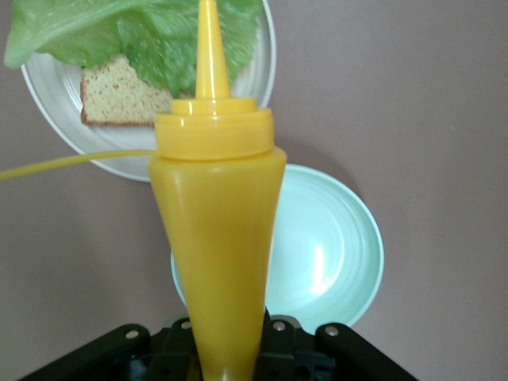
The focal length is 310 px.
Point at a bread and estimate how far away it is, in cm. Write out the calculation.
Position in the image: (116, 99)
Endpoints: (80, 89), (170, 91)
Apparent size = sqrt((170 - 80)^2 + (91 - 89)^2) = 90 px
Actual size ≈ 7.4 cm
Depth = focal length * actual size / apparent size = 310 * 7.4 / 90 = 25.5 cm
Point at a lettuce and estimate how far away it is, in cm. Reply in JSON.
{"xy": [151, 36], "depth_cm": 22.1}
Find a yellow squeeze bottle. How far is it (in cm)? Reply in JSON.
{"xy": [217, 223], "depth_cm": 9.1}
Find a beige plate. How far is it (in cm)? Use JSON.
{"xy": [261, 71], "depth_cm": 24.2}
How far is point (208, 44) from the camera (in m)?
0.09
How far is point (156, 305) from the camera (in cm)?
33.9
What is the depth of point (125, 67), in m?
0.24
